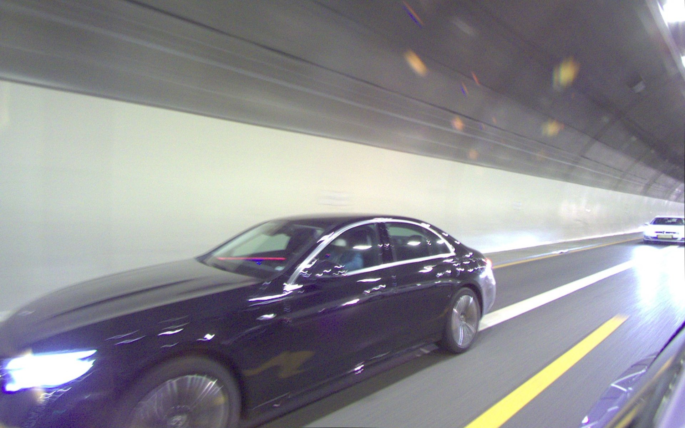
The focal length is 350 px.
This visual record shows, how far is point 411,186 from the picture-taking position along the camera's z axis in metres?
10.2

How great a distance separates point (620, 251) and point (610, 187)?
11.9 m

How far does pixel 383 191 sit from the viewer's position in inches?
373

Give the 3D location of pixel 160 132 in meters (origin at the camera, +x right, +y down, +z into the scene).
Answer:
(-2.92, -1.23, 5.83)

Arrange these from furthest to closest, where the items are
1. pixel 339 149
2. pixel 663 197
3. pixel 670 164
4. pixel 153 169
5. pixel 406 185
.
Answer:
pixel 663 197 → pixel 670 164 → pixel 406 185 → pixel 339 149 → pixel 153 169

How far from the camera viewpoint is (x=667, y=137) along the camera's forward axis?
22480 mm

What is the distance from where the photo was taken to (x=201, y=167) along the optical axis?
20.9 feet

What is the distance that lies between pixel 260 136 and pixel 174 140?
1571 millimetres

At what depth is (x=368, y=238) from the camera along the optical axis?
3.56m

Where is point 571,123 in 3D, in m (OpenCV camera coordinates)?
(9.53, -3.40, 14.46)

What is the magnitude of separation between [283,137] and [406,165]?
403 cm

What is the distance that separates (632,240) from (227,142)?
862 inches

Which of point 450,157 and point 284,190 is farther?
point 450,157

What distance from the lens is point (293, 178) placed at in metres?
7.61

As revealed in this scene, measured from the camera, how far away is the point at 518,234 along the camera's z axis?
47.6ft

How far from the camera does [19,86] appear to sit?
4.61m

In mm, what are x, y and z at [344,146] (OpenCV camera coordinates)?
(140, -1429, 8266)

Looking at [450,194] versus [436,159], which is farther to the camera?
[450,194]

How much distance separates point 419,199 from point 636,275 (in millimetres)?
5497

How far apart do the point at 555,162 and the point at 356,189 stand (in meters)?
11.9

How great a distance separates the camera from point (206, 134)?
6.27 metres

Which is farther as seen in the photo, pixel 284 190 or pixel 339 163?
pixel 339 163

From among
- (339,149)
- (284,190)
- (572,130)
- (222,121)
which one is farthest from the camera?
(572,130)
